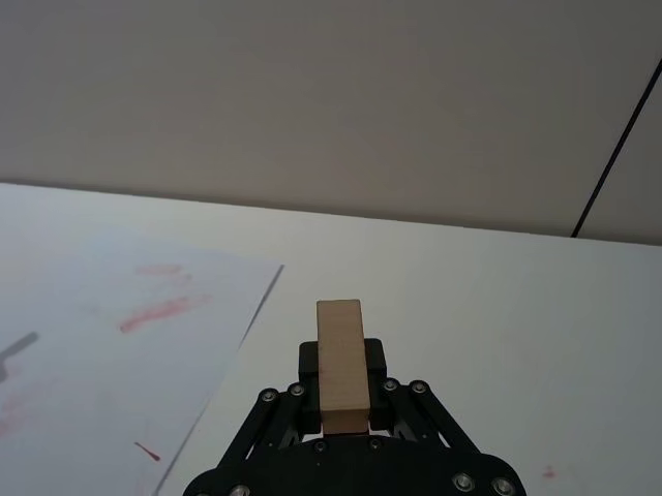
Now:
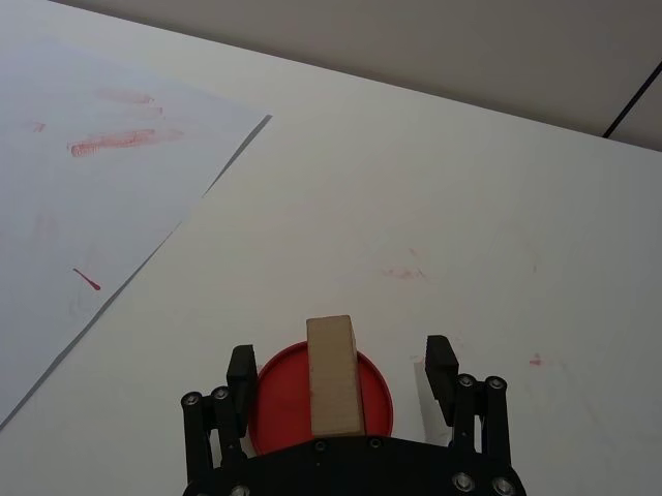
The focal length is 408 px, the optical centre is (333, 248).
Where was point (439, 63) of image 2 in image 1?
[419, 194]
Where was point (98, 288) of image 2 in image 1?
[158, 459]
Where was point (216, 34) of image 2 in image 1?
[227, 195]
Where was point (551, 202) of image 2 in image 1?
[540, 308]
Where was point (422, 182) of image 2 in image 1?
[423, 309]
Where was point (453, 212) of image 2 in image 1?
[455, 333]
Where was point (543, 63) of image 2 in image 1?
[507, 184]
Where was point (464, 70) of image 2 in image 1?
[442, 197]
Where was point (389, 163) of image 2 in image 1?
[391, 295]
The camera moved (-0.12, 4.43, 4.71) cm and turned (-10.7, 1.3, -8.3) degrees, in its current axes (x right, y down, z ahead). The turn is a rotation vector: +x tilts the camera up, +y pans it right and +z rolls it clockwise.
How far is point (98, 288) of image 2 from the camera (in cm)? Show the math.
Same point in image 1: (158, 459)
Lens distortion: small
Corrected for the turn = (158, 459) rotated by (10.7, -1.3, 8.3) degrees = (138, 346)
Shift in y = 346 - 288 = 58 px
Pixels from centre = 346 - 248 = 98 px
Depth = (focal length * move down - pixels from centre * move ahead) / shift = (408 * 4.43 - 98 * 4.71) / 58 = (1807.44 - 461.58) / 58 = 1345.86 / 58 = 23.2 cm
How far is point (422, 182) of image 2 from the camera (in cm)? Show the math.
Same point in image 1: (423, 309)
Lens distortion: small
Corrected for the turn = (423, 309) rotated by (10.7, -1.3, 8.3) degrees = (408, 244)
Shift in y = 244 - 182 = 62 px
Pixels from centre = 244 - 248 = -4 px
Depth = (focal length * move down - pixels from centre * move ahead) / shift = (408 * 4.43 - (-4) * 4.71) / 62 = (1807.44 - (-18.84)) / 62 = 1826.28 / 62 = 29.5 cm
